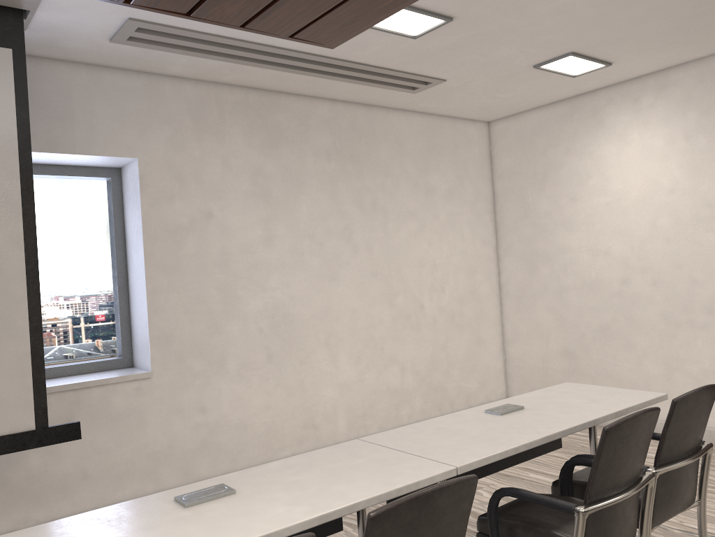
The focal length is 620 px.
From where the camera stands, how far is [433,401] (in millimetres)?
5663

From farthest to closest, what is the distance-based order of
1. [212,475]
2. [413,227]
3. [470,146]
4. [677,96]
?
[470,146]
[413,227]
[677,96]
[212,475]

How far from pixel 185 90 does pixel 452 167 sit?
2.67 metres

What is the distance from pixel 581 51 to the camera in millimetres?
4342

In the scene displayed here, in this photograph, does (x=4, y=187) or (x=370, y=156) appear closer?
(x=4, y=187)

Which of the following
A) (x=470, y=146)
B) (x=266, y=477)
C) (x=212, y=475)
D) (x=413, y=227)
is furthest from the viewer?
(x=470, y=146)

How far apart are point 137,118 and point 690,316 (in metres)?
4.34

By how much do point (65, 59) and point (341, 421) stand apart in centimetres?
327

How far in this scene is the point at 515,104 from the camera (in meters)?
5.68

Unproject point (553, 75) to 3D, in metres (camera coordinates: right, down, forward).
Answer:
(1.54, -1.52, 4.85)

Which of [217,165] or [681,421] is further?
[217,165]

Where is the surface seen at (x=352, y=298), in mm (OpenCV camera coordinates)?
(-44, 245, 5158)

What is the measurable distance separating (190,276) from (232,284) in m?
0.32

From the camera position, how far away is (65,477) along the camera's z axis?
148 inches

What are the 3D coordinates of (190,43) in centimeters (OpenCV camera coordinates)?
(-99, -135, 370)

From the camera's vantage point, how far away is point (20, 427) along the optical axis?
308 cm

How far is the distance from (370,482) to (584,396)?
5.11 ft

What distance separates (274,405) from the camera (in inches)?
184

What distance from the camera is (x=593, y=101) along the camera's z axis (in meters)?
5.39

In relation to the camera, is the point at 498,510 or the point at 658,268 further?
the point at 658,268

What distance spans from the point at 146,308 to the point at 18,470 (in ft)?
3.92

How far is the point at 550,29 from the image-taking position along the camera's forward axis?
153 inches

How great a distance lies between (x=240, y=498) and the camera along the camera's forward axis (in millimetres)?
1993
